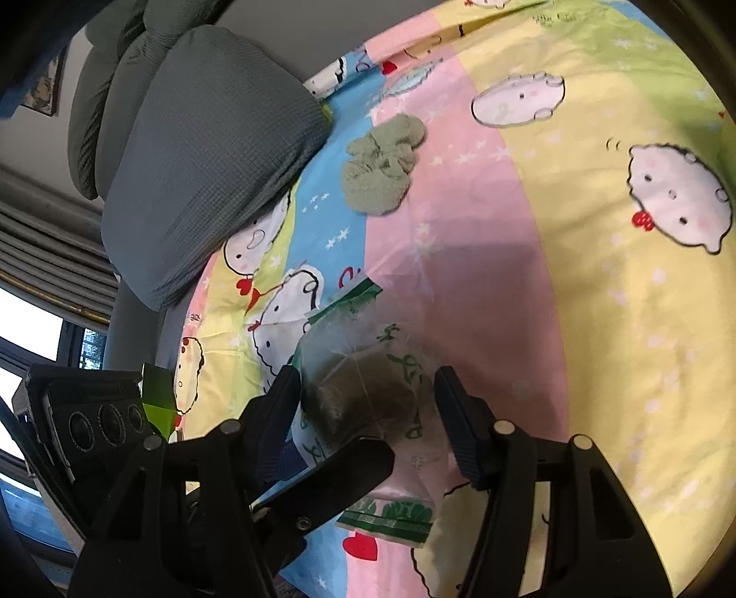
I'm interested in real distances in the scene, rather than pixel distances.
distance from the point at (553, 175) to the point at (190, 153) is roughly 41.0 centimeters
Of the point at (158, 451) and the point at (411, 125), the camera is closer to the point at (158, 451).
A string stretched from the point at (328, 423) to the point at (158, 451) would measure 6.9 centimeters.
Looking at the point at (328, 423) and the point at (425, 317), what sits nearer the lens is the point at (328, 423).
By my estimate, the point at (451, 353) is 13.3 centimeters from the camera.
